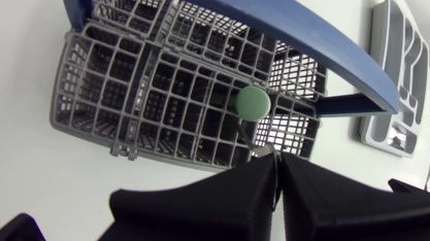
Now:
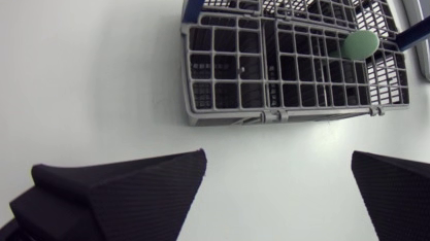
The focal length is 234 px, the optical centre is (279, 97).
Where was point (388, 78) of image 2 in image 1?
[282, 145]
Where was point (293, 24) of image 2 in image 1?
[180, 57]
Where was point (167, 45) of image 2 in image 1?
hidden
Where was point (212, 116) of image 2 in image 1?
[68, 133]
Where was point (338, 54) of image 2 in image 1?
[224, 104]
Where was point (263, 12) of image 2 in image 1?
[151, 36]
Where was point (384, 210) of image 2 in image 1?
on the gripper
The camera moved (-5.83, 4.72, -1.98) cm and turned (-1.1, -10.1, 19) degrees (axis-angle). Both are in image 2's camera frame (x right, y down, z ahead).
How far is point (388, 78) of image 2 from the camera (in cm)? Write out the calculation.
In image 1: (282, 145)
Lens distortion: too large to triangulate
Depth ≈ 21.3 cm
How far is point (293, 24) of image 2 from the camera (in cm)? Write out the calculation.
In image 1: (180, 57)
Lens distortion: too large to triangulate
Depth ≈ 17.9 cm
